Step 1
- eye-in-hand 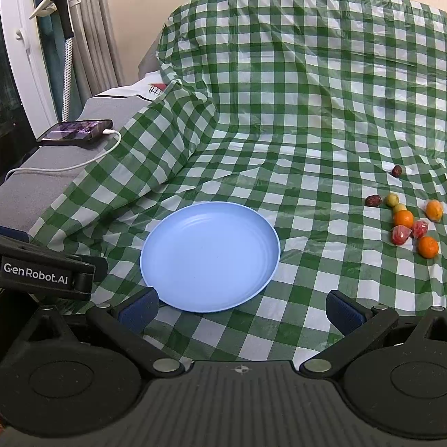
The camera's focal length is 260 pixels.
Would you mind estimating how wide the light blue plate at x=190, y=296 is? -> 19.8 cm
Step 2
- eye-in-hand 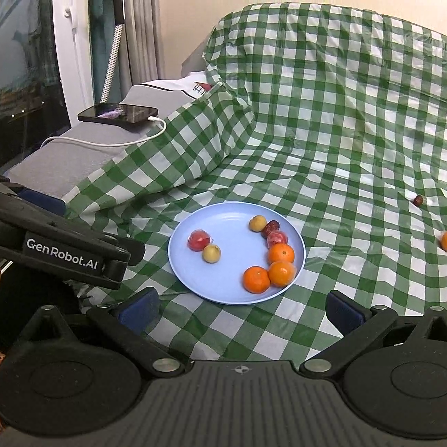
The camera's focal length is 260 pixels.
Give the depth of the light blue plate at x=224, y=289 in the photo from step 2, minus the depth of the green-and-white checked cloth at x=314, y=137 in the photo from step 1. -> -24.7 cm
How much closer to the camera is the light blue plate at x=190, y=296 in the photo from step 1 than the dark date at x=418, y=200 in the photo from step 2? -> 15.4 cm
